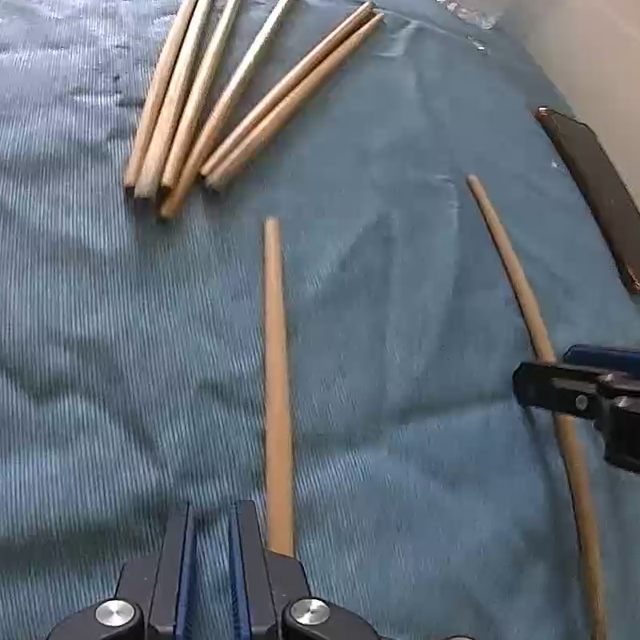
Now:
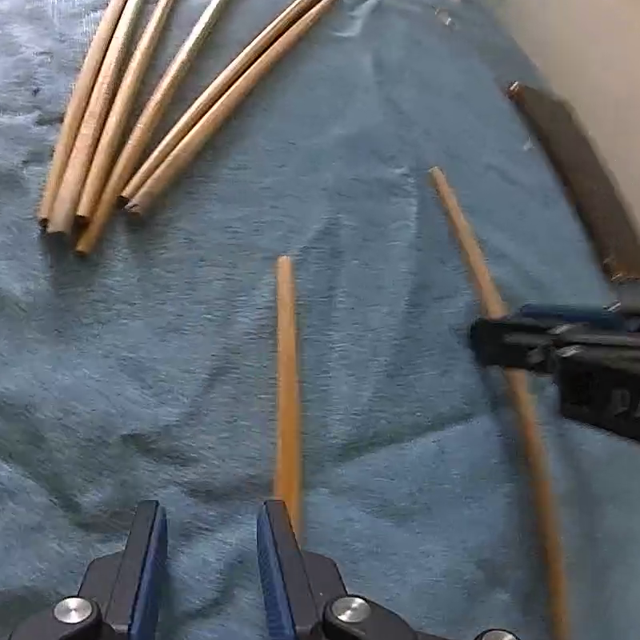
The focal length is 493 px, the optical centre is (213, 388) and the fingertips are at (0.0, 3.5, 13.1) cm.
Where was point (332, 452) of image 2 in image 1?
[390, 415]
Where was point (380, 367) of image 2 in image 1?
[430, 341]
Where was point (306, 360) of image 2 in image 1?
[364, 330]
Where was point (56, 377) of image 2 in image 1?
[136, 324]
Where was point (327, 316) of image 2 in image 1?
[382, 292]
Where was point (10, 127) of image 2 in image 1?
[92, 106]
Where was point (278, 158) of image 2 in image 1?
[334, 155]
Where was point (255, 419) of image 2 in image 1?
[319, 378]
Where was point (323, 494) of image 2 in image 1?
[382, 453]
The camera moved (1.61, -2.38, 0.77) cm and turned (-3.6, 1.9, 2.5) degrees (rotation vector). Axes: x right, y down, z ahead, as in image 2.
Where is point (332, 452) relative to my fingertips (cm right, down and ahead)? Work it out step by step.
Same point in image 1: (390, 415)
Lens distortion: small
Corrected for the turn = (390, 415) rotated by (3.6, -1.9, -2.5) degrees = (372, 377)
Disparity in y = 377 - 452 = -75 px
Pixels from centre = 377 - 388 = -11 px
Depth = (focal length × move down - pixels from centre × move ahead) / disparity = (493 × (-2.38) - (-11) × 0.77) / (-75) = (-1173.34 - (-8.47)) / (-75) = -1164.87 / (-75) = 15.5 cm
Right of the camera ≈ 3.9 cm
Down from the camera ≈ 2.1 cm
Offset = (right, down, depth) - fingertips = (3.9, 2.1, 15.5) - (0.0, 3.5, 13.1) = (3.9, -1.4, 2.4) cm
Between the fingers? no
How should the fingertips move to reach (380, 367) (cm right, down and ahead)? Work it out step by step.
Same point in image 1: (430, 341)
Lens distortion: large, but it has little effect on this depth
Corrected for the turn = (430, 341) rotated by (3.6, -1.9, -2.5) degrees = (410, 301)
Disparity in y = 301 - 367 = -66 px
Pixels from centre = 301 - 388 = -87 px
Depth = (focal length × move down - pixels from centre × move ahead) / disparity = (493 × (-2.38) - (-87) × 0.77) / (-66) = (-1173.34 - (-66.99)) / (-66) = -1106.35 / (-66) = 16.8 cm
Right of the camera ≈ 5.9 cm
Down from the camera ≈ -0.7 cm
Offset = (right, down, depth) - fingertips = (5.9, -0.7, 16.8) - (0.0, 3.5, 13.1) = (5.9, -4.2, 3.7) cm
Between the fingers? no
